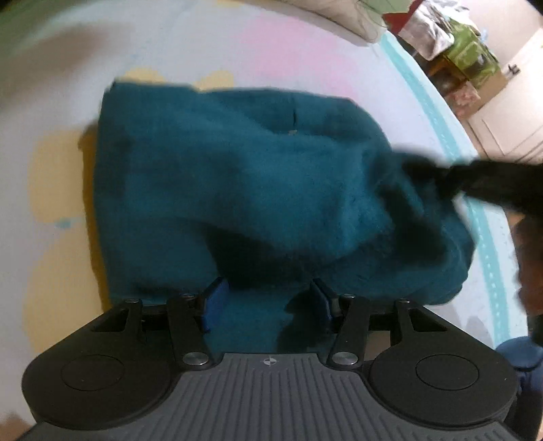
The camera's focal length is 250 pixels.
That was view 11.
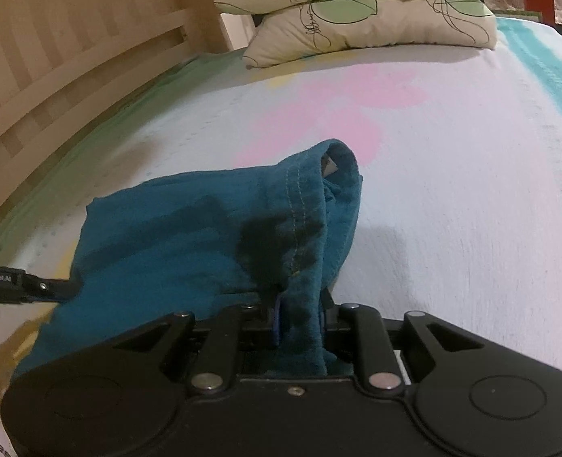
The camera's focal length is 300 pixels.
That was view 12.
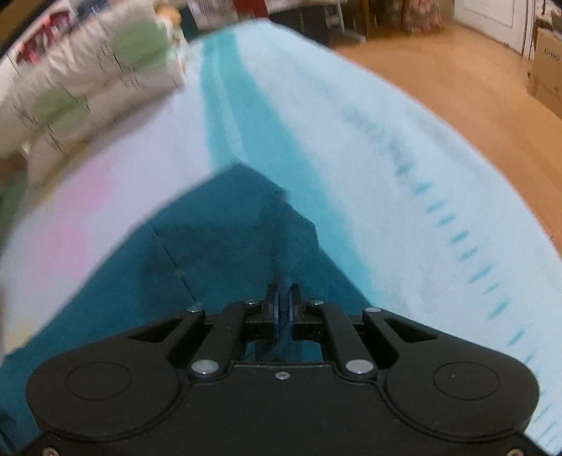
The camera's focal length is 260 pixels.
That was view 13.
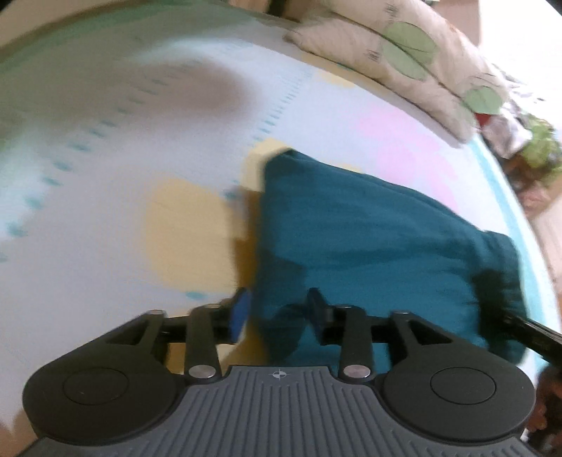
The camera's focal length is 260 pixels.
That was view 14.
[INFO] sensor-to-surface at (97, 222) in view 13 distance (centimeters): 31
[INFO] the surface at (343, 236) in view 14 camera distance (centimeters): 16
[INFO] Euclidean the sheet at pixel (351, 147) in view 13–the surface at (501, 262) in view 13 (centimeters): 18
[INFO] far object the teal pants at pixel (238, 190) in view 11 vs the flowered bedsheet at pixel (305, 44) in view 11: flowered bedsheet
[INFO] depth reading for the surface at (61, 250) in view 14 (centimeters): 12
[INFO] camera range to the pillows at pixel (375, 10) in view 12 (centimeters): 45
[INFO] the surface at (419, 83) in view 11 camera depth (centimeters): 52
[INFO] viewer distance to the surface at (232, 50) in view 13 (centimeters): 52
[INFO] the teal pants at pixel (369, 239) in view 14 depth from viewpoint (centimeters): 16
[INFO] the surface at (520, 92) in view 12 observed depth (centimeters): 28
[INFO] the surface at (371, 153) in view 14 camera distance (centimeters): 30
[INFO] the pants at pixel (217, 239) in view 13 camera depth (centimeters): 20
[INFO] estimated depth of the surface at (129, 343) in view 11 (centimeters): 6
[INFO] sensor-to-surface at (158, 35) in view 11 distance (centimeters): 23
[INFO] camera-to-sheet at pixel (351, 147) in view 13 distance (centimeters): 25
